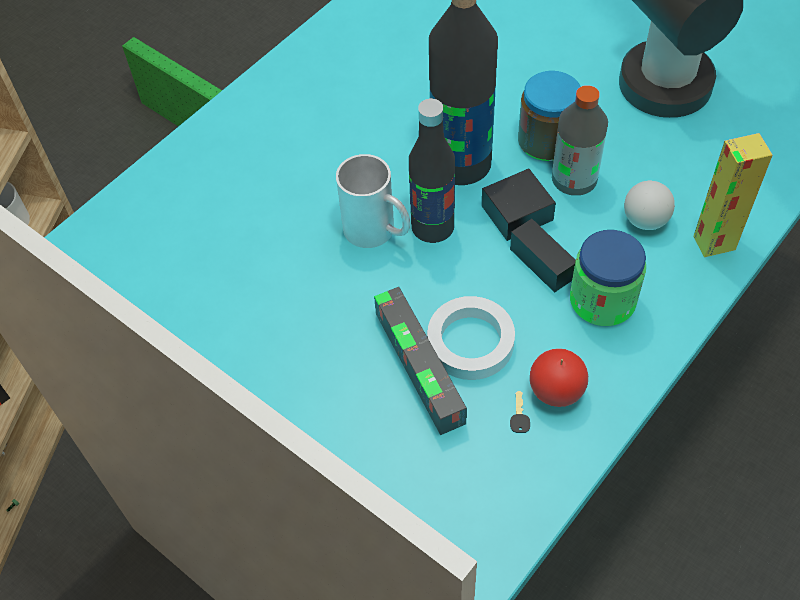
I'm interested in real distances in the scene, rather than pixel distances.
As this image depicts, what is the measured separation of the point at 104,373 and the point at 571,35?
0.907 m

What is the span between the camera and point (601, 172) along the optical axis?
147.8cm

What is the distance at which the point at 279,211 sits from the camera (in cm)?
146.1

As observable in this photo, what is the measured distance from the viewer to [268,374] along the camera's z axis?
1.314 meters

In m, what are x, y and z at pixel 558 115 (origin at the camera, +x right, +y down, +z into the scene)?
(0.217, -0.252, 1.414)

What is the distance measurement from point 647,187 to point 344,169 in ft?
1.322

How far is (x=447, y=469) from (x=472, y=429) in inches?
2.41

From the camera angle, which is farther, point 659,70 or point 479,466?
point 659,70

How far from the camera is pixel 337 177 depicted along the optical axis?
134.5 cm

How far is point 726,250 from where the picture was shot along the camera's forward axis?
1.387 metres

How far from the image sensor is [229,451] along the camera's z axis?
1.047 metres

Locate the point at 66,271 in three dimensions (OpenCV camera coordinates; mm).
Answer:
(-323, -28, 1002)

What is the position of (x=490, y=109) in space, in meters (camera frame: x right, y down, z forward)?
(0.120, -0.253, 1.375)

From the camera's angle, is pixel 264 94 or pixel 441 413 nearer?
pixel 441 413

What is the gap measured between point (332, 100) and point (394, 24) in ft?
0.624

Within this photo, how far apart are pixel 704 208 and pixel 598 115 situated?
18.4cm

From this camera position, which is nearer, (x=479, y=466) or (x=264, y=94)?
(x=479, y=466)

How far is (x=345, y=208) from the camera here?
136.4cm

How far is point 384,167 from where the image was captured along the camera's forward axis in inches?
53.59

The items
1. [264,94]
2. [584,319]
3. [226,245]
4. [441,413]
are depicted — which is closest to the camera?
[441,413]

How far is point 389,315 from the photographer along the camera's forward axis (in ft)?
4.281

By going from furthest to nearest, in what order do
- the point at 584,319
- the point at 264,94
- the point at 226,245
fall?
the point at 264,94 → the point at 226,245 → the point at 584,319

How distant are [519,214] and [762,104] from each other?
443 mm
